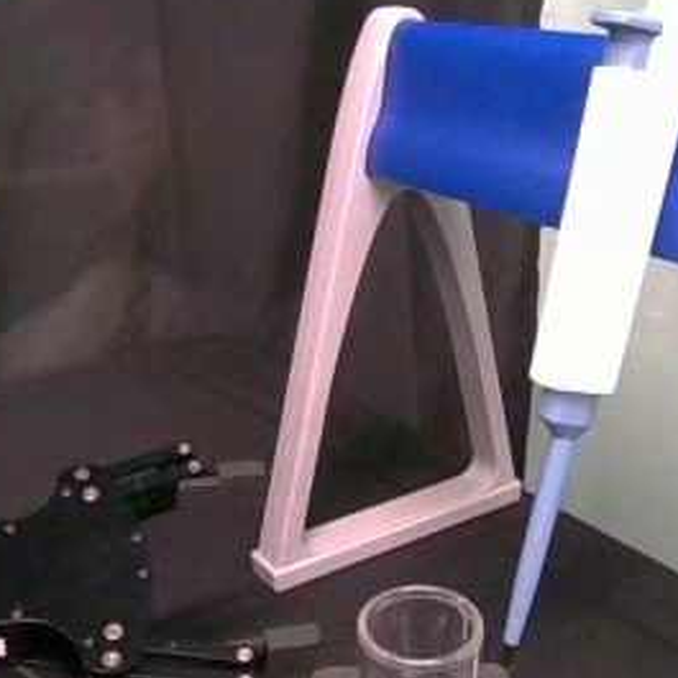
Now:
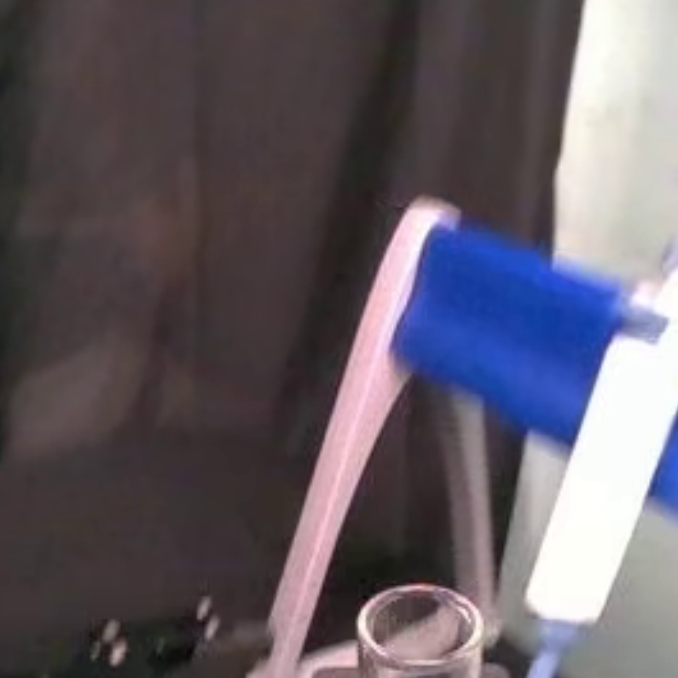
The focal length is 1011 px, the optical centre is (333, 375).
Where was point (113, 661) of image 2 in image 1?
[88, 497]
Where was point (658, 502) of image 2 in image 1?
[665, 261]
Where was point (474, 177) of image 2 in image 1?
hidden
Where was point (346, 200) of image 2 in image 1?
[320, 77]
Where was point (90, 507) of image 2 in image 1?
[84, 417]
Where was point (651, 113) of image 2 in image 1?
out of view
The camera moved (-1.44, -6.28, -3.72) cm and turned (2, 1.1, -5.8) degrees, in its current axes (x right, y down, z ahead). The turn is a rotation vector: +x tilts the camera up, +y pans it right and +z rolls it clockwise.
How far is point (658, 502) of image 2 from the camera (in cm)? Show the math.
In image 1: (665, 261)
Lens distortion: small
Without the rotation = (665, 261) rotated by (-2, -1.1, 5.8) degrees = (651, 330)
Disparity in y = 330 - 502 = -172 px
Pixels from centre = 330 - 375 = -45 px
Depth = (focal length * move down - pixels from centre * move ahead) / disparity = (1011 * (-6.28) - (-45) * (-3.72)) / (-172) = (-6349.08 - 167.4) / (-172) = -6516.48 / (-172) = 37.9 cm
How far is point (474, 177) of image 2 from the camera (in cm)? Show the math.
In image 1: hidden, so can't triangulate
Estimated depth ≈ 84.1 cm
